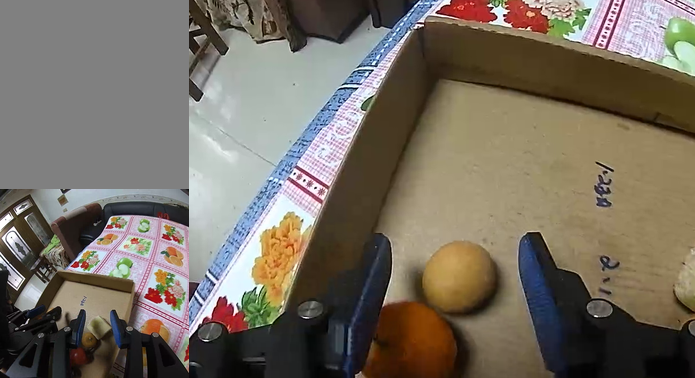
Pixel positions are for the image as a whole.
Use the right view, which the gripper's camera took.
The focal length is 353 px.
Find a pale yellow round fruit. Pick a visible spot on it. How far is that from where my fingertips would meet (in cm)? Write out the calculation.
Where the fingertips would meet: at (453, 242), depth ≈ 13.1 cm
Pale yellow round fruit: at (460, 276), depth ≈ 11.9 cm
Forward = object depth - fingertip depth = 11.9 - 13.1 = -1.2 cm
Right of the fingertips ≈ 0.3 cm
Down from the fingertips ≈ 1.0 cm
Distance = √(forward² + right² + down²) = √((-1.2)² + 0.3² + 1.0²) = 1.6 cm
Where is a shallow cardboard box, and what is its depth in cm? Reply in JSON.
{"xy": [586, 57], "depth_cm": 15.0}
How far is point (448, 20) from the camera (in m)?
0.159
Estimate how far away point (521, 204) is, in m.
0.153
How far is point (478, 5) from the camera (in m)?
0.224
